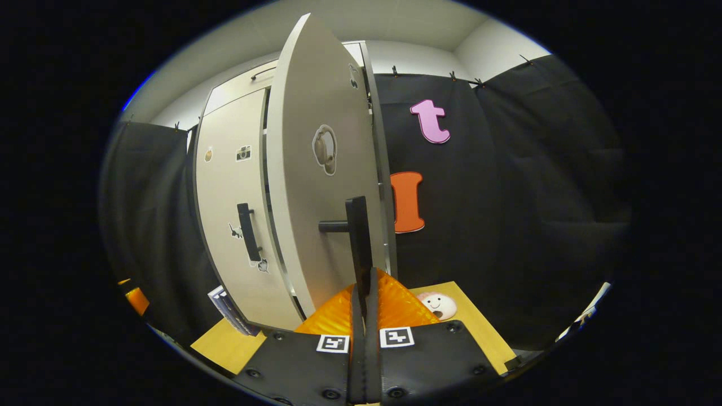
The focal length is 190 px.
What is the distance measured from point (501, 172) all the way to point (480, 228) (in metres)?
0.148

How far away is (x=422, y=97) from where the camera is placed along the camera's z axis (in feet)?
0.985

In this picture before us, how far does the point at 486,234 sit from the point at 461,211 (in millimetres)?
93

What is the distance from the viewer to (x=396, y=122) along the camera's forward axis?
307 mm

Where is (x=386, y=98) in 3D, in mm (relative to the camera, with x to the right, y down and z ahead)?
(48, -250, 302)

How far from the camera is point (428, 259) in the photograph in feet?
1.110

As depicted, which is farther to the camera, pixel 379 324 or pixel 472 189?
pixel 472 189

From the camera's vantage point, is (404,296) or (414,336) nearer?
(414,336)

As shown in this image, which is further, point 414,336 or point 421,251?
point 421,251

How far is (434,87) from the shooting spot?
29.8 centimetres

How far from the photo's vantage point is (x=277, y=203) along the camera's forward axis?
7.8cm

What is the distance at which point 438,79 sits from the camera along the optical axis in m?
0.296

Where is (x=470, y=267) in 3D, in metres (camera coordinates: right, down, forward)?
(0.245, 0.154, 0.334)

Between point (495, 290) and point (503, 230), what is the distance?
179 mm

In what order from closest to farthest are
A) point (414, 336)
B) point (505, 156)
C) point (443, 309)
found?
point (414, 336) < point (443, 309) < point (505, 156)

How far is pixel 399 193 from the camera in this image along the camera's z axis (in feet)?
1.061

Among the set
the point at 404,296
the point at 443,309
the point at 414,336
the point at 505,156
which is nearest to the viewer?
the point at 414,336

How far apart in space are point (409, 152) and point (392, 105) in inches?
4.69

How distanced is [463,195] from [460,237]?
0.325 feet

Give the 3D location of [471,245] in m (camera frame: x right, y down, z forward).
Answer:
(0.234, 0.093, 0.330)

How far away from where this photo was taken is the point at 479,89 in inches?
11.41

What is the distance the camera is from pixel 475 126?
30.3 centimetres

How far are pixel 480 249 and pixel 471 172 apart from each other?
0.626ft
